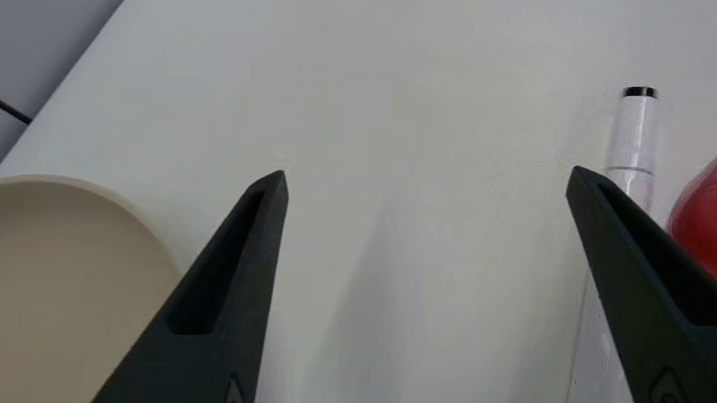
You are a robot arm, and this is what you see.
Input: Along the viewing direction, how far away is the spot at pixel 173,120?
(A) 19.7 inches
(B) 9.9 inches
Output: B
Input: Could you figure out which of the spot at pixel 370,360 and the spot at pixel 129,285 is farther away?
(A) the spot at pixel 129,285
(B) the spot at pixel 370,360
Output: A
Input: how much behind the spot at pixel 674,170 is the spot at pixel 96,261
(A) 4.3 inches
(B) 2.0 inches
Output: B
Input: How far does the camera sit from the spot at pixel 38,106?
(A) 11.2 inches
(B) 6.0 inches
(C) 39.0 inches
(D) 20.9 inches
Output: A
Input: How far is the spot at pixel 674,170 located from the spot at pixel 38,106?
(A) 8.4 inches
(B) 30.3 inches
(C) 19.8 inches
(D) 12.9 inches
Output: D
